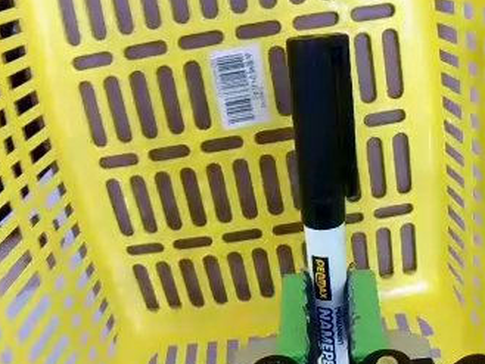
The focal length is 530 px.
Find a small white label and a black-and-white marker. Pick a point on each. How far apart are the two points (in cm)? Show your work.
Small white label: pixel (239, 87), depth ≈ 25.5 cm
Black-and-white marker: pixel (323, 165), depth ≈ 13.0 cm
Gap across the image ≈ 4.6 cm
Depth gap = 25.5 - 13.0 = 12.5 cm
Straight-line distance = √(gap across the image² + depth gap²) = √(4.6² + 12.5²) = 13.3 cm
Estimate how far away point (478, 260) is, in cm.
24.4
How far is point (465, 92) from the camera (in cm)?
22.6
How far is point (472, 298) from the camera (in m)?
0.259
